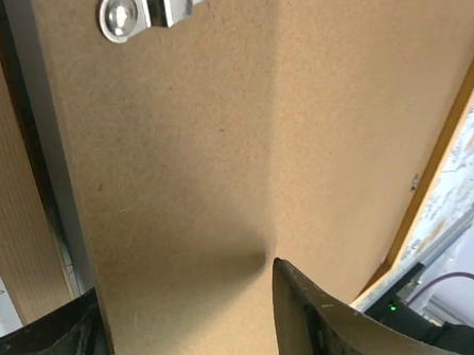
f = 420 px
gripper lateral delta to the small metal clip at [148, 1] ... 0.01 m left.
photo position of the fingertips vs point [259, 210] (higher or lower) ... Lower.
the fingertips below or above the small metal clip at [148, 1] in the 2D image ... Below.
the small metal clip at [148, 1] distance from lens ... 0.07 m.
